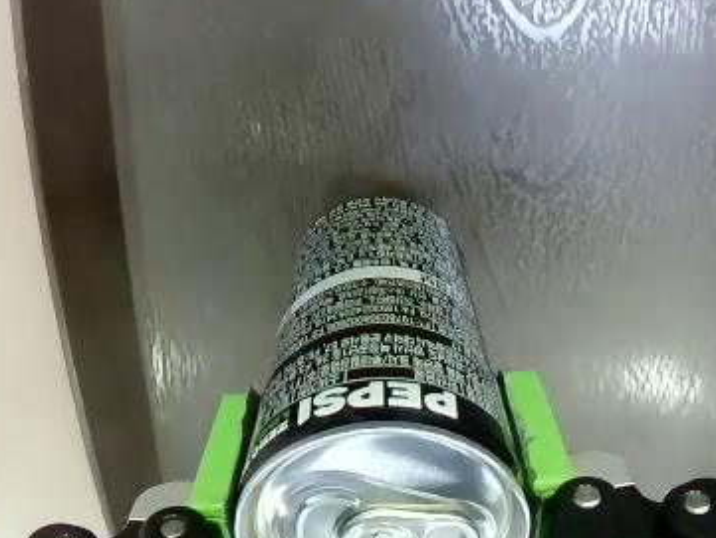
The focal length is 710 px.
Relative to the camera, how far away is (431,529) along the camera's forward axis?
111 mm

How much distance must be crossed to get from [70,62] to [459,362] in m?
0.150

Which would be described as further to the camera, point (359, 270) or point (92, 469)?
point (92, 469)

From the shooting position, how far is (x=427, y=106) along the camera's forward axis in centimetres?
21.4

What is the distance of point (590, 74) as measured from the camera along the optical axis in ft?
0.685

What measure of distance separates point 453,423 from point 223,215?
0.143 m

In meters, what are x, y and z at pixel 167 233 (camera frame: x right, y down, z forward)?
(-0.064, -0.012, 0.233)

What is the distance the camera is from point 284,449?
10.4 cm

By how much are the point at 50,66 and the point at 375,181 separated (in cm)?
10.6

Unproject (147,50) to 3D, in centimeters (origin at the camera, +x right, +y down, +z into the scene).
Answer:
(-6.4, -6.6, 20.5)

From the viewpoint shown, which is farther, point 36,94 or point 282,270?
point 282,270

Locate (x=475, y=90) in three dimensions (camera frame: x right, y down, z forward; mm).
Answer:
(36, -54, 212)

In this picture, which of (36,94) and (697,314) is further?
(697,314)

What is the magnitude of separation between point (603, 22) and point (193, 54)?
0.414 feet

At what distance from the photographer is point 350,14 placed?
7.93 inches

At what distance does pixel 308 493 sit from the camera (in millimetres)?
107

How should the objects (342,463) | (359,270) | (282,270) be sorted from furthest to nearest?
(282,270) → (359,270) → (342,463)

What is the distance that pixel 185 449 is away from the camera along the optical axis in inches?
10.84

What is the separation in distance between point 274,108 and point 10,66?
0.089 m

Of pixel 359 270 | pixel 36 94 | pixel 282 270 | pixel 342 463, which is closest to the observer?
pixel 342 463

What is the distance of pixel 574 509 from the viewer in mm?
97

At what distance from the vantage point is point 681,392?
0.264 m
